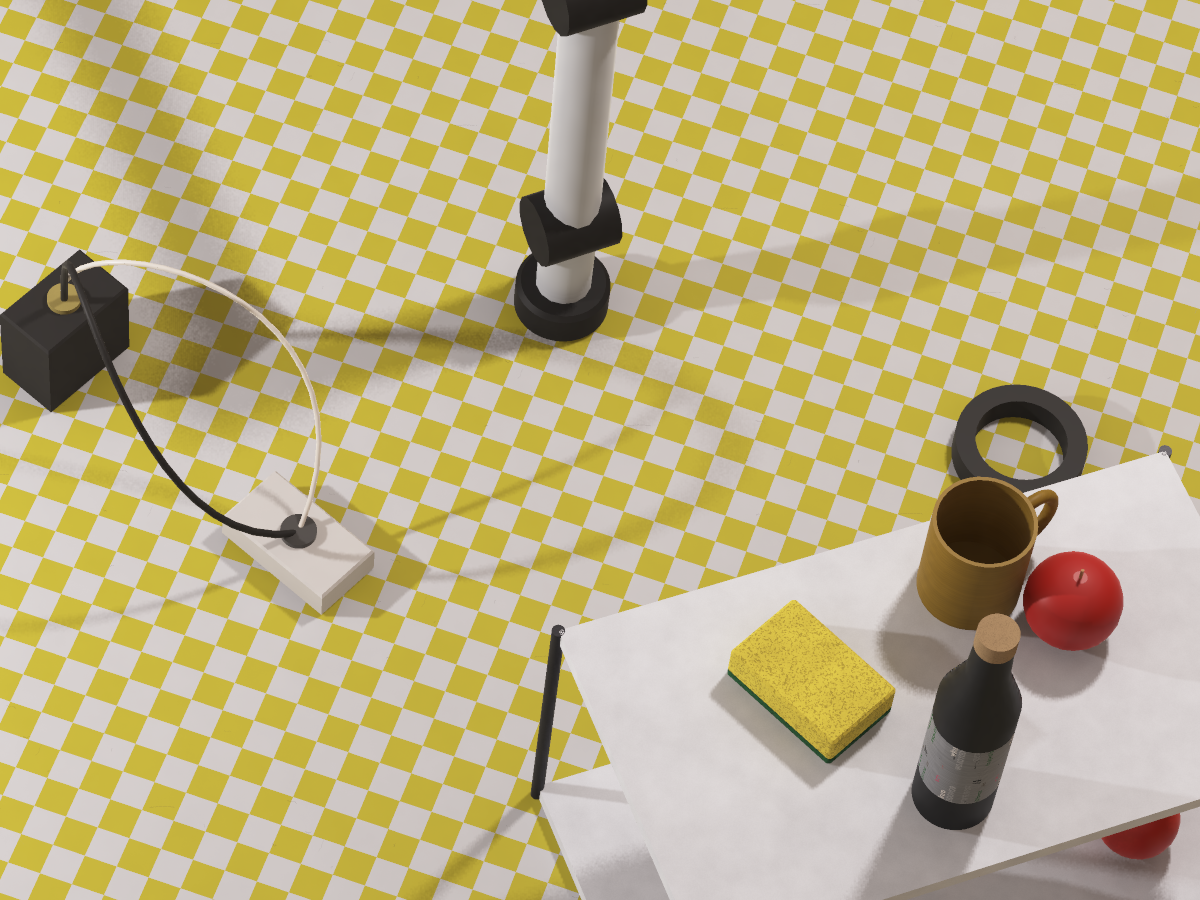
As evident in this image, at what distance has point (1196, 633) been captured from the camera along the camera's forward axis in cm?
353.0

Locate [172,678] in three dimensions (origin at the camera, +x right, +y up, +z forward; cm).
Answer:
(-33.5, -17.9, 373.4)

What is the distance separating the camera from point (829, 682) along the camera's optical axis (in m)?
3.45

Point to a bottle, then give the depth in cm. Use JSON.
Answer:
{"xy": [970, 730], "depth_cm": 330.7}

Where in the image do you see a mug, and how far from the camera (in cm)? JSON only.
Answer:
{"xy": [980, 549], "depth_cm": 355.1}

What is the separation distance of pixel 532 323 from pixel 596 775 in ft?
1.39

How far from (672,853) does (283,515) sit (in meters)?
0.55

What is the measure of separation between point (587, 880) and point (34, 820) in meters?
0.43

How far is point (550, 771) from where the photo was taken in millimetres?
3715

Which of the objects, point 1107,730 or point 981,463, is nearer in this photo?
point 1107,730

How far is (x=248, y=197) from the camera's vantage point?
3.99m

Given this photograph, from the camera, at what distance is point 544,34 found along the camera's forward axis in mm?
4101

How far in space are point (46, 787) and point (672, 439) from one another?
0.59 metres

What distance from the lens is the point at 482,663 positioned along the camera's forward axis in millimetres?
3762

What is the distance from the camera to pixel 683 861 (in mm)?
3396

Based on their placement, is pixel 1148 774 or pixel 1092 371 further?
pixel 1092 371

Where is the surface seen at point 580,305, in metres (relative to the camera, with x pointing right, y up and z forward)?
(-0.016, 0.119, 3.910)

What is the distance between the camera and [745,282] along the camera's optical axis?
3977 mm

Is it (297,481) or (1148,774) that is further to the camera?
(297,481)
